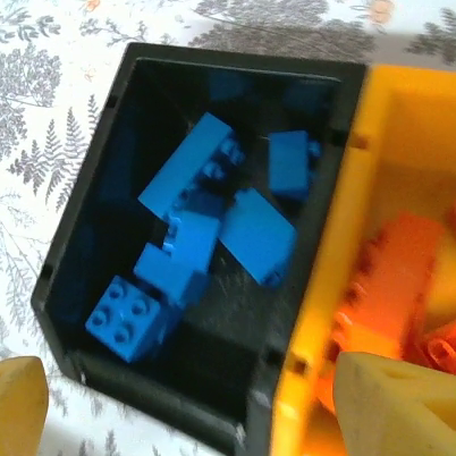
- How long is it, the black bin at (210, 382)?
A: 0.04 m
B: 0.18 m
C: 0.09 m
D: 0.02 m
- B
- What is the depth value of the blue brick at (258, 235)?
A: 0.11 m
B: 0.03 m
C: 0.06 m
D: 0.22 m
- D
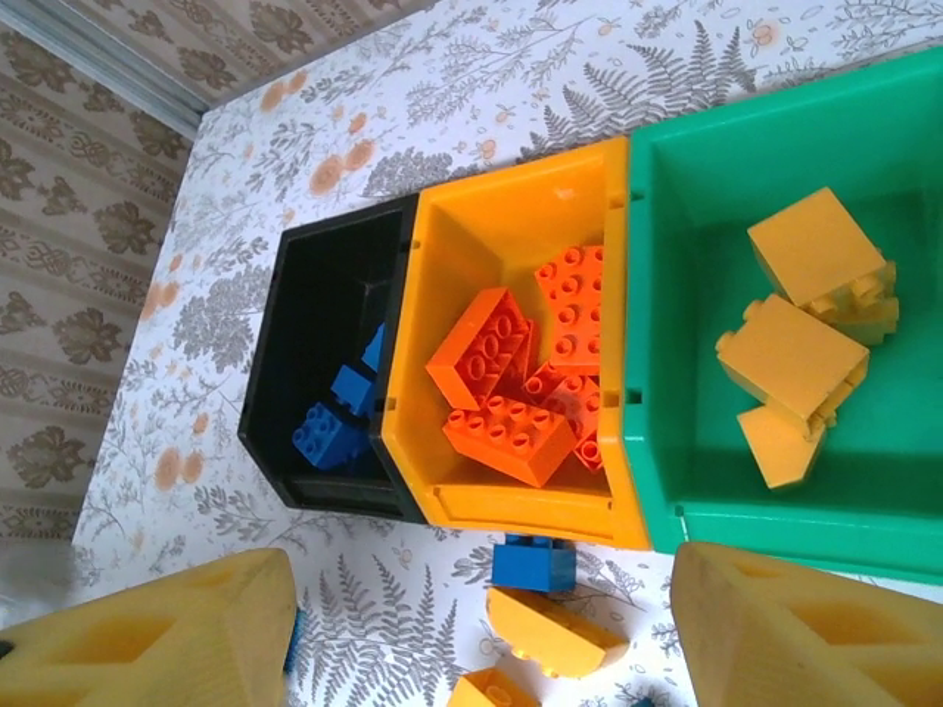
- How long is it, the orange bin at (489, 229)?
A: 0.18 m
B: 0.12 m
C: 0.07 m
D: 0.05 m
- A
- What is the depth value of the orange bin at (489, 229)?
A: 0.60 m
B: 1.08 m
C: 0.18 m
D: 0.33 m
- D
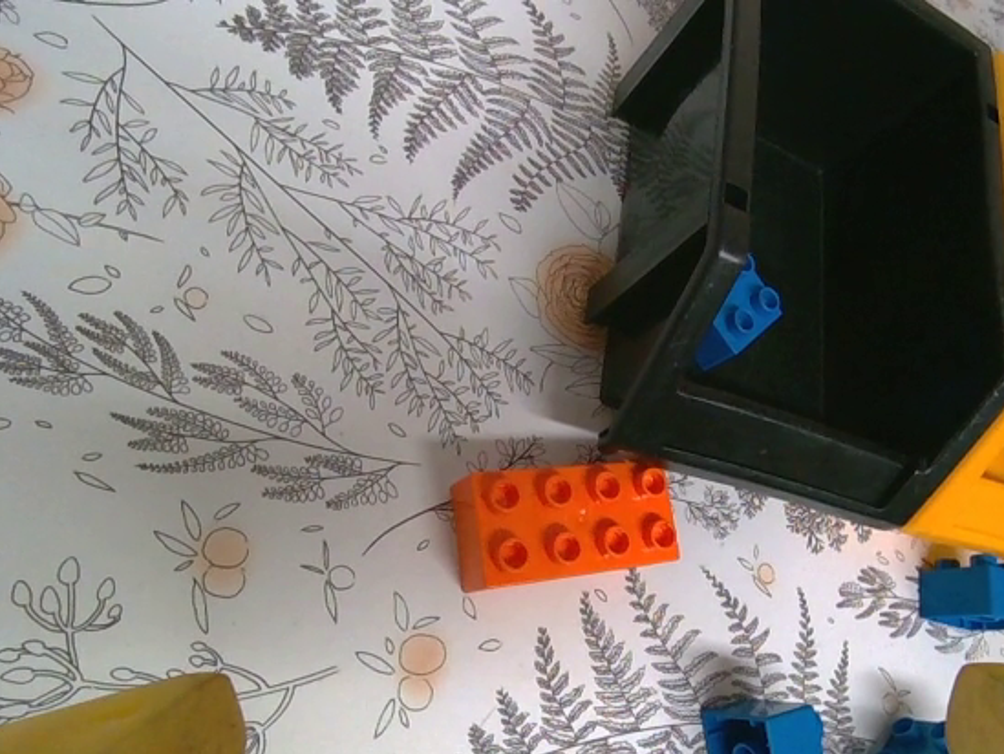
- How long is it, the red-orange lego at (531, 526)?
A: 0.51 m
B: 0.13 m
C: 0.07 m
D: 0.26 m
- C
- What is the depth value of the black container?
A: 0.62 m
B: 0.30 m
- B
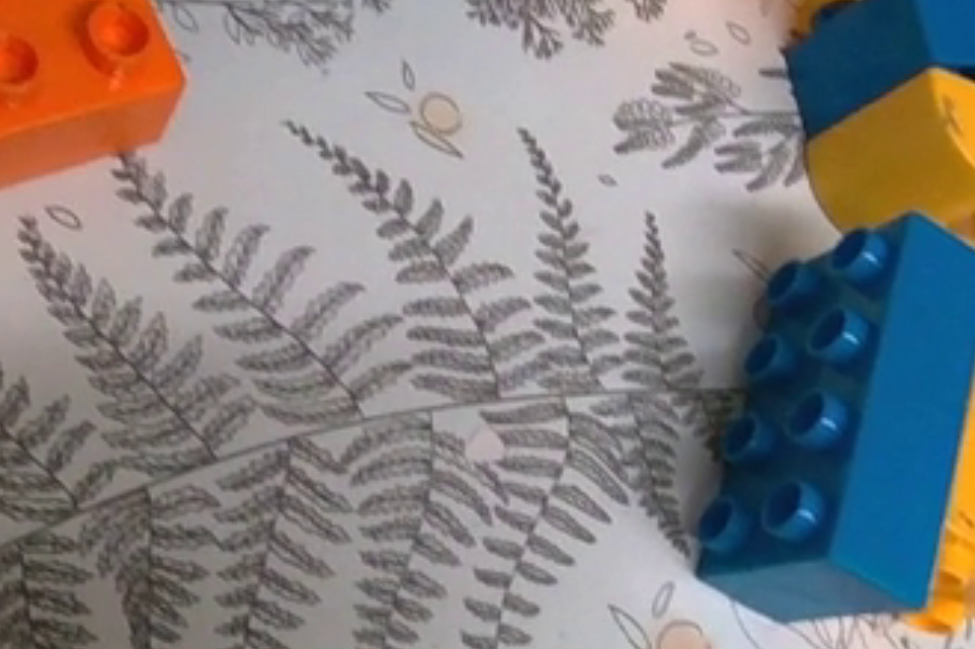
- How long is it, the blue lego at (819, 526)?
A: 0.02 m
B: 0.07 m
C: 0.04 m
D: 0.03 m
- B
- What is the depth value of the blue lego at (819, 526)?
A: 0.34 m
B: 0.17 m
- B
